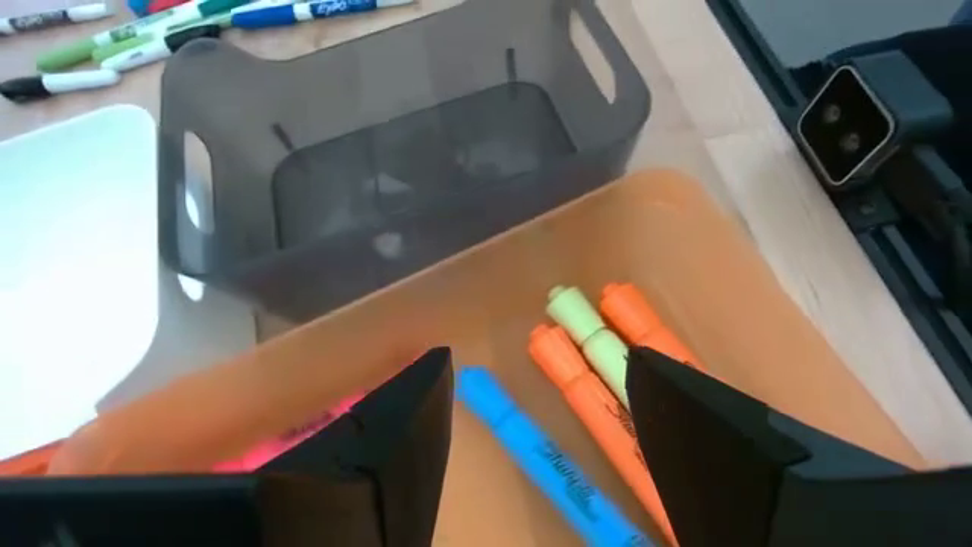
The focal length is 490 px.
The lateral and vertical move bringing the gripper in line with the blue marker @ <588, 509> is 2.7 cm right and 9.1 cm down.
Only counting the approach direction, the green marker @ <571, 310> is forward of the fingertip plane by 10.5 cm.
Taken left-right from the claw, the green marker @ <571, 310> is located 2.6 cm right.
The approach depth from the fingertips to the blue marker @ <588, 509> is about 4.8 cm.
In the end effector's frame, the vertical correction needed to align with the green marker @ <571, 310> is 3.3 cm down.
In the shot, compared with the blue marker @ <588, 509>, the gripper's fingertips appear higher.
